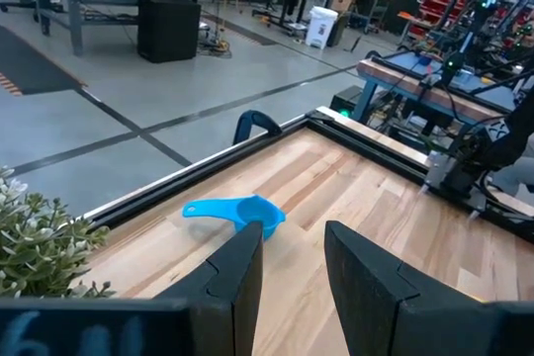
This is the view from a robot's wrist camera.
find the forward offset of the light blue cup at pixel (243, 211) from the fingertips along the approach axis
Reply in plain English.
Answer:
The light blue cup at pixel (243, 211) lies ahead of the gripper tips, along the gripper axis, by 12.4in.
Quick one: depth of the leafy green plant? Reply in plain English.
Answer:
In this image, the depth of the leafy green plant is roughly 5.6in.
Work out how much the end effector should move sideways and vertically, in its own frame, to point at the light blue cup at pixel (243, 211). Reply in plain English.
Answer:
The in-plane displacement from the gripper axis to the light blue cup at pixel (243, 211) amounts to 1.8in to the left and 5.5in down.
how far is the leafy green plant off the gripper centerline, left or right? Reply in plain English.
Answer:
The horizontal offset in the image from the tool tip to the leafy green plant is 4.8in to the left.
